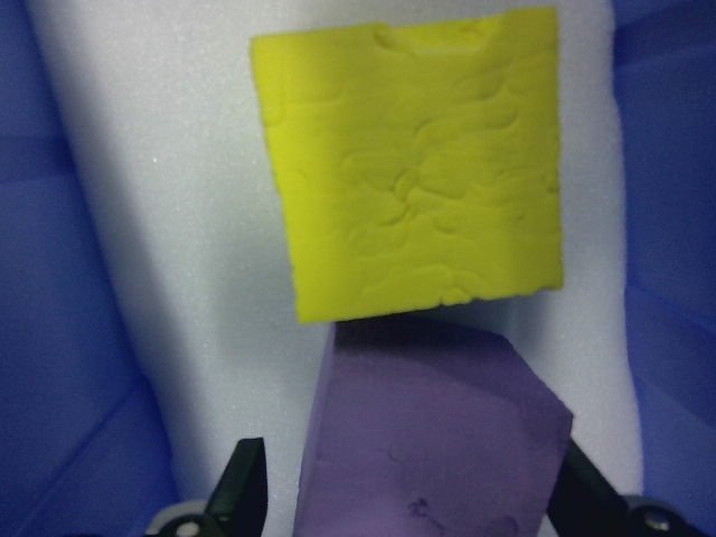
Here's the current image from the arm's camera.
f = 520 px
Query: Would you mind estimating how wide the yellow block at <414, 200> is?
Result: 0.059 metres
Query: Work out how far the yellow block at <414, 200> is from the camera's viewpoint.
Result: 0.108 metres
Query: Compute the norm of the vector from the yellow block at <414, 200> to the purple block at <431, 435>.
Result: 0.054 metres
